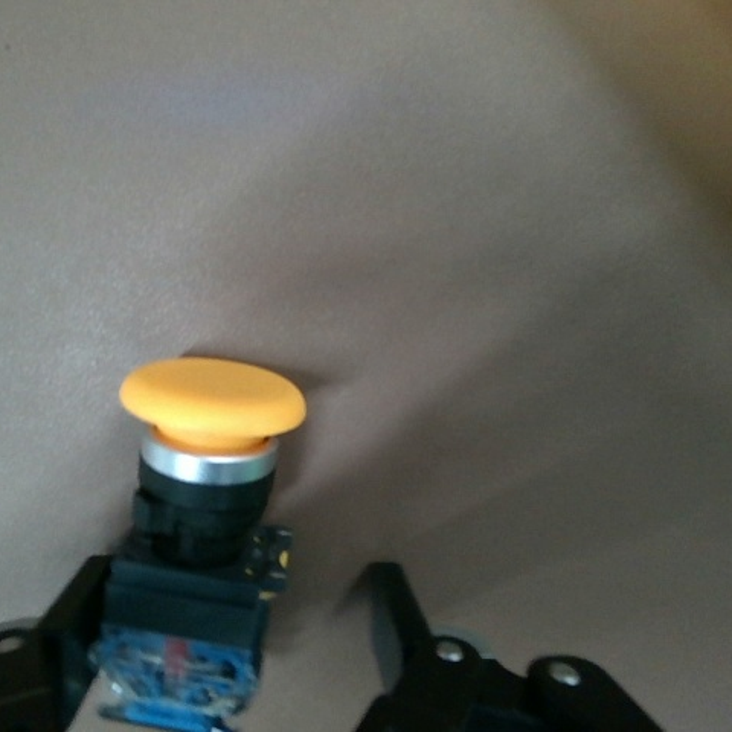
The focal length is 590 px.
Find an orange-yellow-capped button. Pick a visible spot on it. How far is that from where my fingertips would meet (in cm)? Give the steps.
Where the fingertips would meet: pixel (247, 583), depth: about 16.4 cm
Orange-yellow-capped button: pixel (209, 404), depth: about 11.5 cm
Forward = object depth - fingertip depth = 11.5 - 16.4 = -4.9 cm
Right of the fingertips: about -0.4 cm
Down from the fingertips: about -5.3 cm
Total distance = sqrt(forward^2 + right^2 + down^2) = sqrt((-4.9)^2 + (-0.4)^2 + (-5.3)^2) = 7.2 cm
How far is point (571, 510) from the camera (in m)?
0.144
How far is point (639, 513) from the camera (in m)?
0.142
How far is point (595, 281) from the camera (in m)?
0.135
